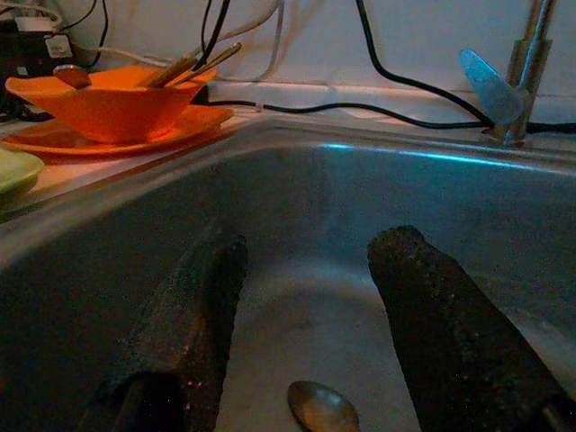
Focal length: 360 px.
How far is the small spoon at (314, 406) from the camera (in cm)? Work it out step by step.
True span ~ 5.3 cm
Edge pixels: (288, 406), (353, 406)
Span in the image = 353 - 288 = 65 px
Distance = focal length * true span / span in the image = 360 * 5.3 / 65 = 29.4 cm
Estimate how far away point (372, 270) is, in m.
0.104
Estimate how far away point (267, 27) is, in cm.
44.6
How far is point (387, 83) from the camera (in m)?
0.402
